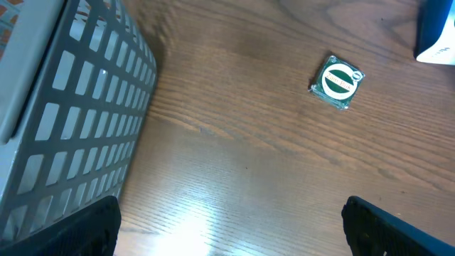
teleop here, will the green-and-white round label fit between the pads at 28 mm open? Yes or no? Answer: no
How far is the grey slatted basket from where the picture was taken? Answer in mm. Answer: approx. 186 mm
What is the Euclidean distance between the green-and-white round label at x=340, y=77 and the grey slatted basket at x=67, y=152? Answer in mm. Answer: approx. 363 mm
